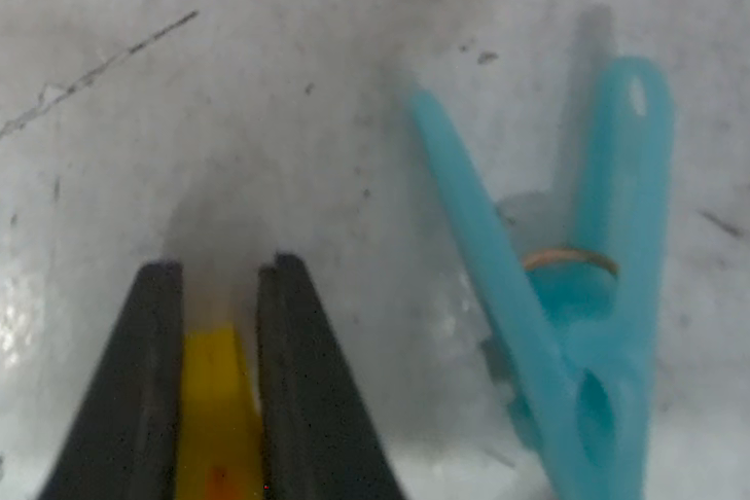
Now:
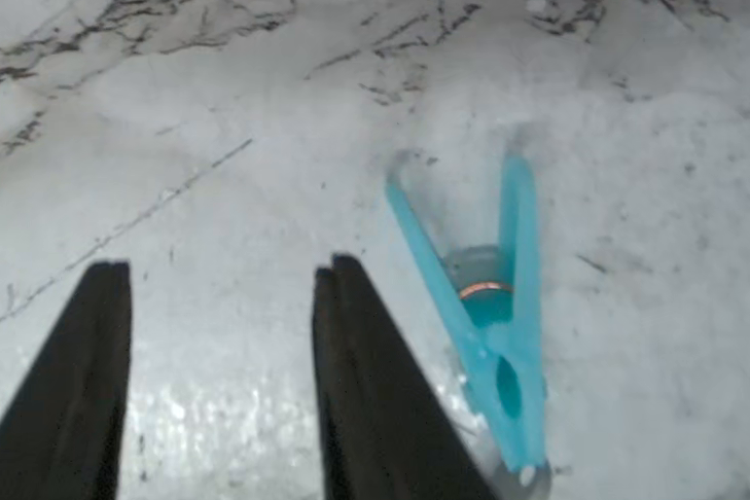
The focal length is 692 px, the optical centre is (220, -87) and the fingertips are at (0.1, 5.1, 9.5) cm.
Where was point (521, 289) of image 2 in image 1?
[628, 271]
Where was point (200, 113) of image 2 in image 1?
out of view
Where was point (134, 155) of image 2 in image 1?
[0, 29]
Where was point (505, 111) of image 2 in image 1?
out of view
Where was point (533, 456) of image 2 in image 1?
out of view
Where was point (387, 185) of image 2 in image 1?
[413, 93]
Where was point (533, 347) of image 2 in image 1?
[639, 357]
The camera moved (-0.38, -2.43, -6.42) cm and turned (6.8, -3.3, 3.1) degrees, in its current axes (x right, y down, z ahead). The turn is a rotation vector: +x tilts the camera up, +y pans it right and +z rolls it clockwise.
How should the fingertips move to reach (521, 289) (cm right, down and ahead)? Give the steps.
Match in image 1: (628, 271)
Lens distortion: small
With the camera's turn undone = (628, 271) rotated by (-6.8, 3.3, -3.1) degrees = (740, 373)
Parallax in x = 740 - 521 = 219 px
Pixels from centre = 740 - 220 = 520 px
Depth = (focal length * move right - pixels from centre * move ahead) / parallax = (692 * (-0.38) - 520 * (-6.42)) / 219 = (-262.96 - (-3338.4)) / 219 = 3075.44 / 219 = 14.0 cm
Right of the camera ~ 6.1 cm
Down from the camera ~ 7.1 cm
Offset = (right, down, depth) - fingertips = (6.1, 7.1, 14.0) - (0.1, 5.1, 9.5) = (6.0, 2.0, 4.5) cm
Between the fingers? no
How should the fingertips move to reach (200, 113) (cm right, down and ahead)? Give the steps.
Match in image 1: out of view, so can't triangulate
Depth ~ 15.9 cm
Right of the camera ~ -0.5 cm
Down from the camera ~ 4.3 cm
Offset = (right, down, depth) - fingertips = (-0.5, 4.3, 15.9) - (0.1, 5.1, 9.5) = (-0.6, -0.8, 6.4) cm
Between the fingers? no
